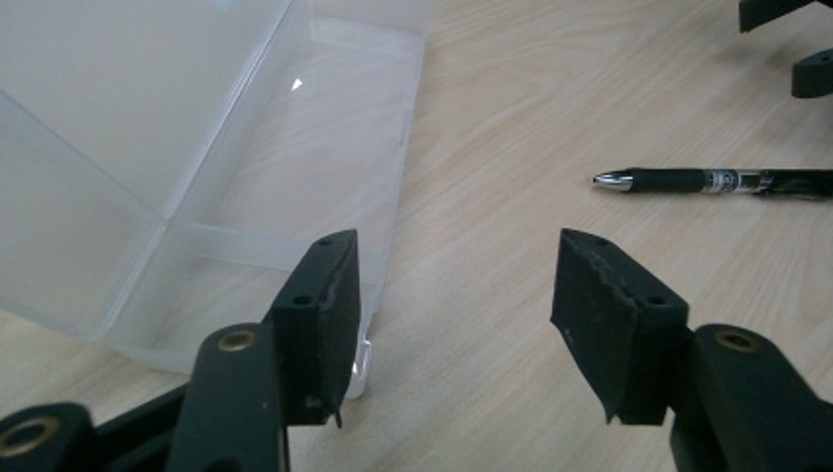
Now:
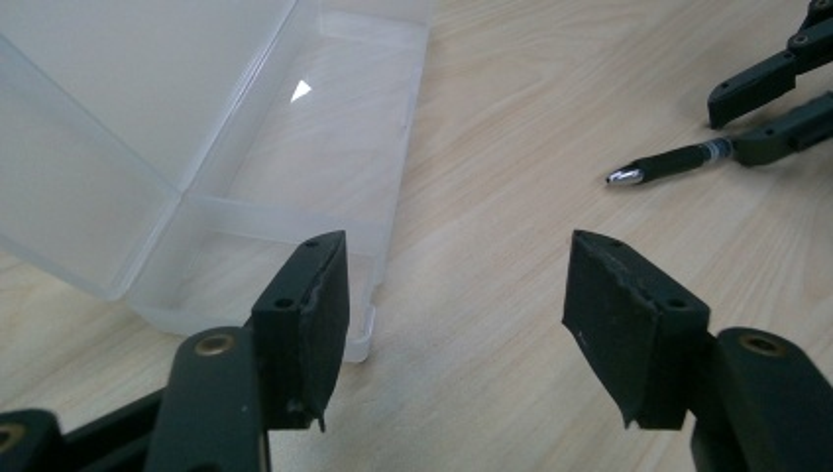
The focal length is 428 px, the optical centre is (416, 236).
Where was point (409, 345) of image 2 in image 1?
[406, 377]
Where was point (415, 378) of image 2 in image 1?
[413, 413]
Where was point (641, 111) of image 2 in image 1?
[639, 125]
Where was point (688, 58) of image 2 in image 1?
[685, 69]
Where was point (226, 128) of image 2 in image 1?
[215, 145]
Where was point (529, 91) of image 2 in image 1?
[527, 104]
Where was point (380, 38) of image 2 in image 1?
[374, 46]
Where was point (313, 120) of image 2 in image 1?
[305, 135]
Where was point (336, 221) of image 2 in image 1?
hidden
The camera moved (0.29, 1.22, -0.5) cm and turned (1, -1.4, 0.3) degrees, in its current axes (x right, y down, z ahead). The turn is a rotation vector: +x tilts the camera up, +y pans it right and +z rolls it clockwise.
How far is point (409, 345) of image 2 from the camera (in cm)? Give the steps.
Match in image 1: (406, 377)
Lens distortion: small
Corrected for the turn = (406, 377) rotated by (-1, 1.4, -0.3) degrees = (417, 385)
Disparity in y = 385 - 345 = 40 px
Pixels from centre = 385 - 236 = 149 px
Depth = (focal length * move down - pixels from centre * move ahead) / disparity = (428 * 1.22 - 149 * (-0.5)) / 40 = (522.16 - (-74.5)) / 40 = 596.66 / 40 = 14.9 cm
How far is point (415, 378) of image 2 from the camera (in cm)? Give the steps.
Match in image 1: (413, 413)
Lens distortion: small
Corrected for the turn = (413, 413) rotated by (-1, 1.4, -0.3) degrees = (424, 422)
Disparity in y = 422 - 378 = 44 px
Pixels from centre = 422 - 236 = 186 px
Depth = (focal length * move down - pixels from centre * move ahead) / disparity = (428 * 1.22 - 186 * (-0.5)) / 44 = (522.16 - (-93)) / 44 = 615.16 / 44 = 14.0 cm
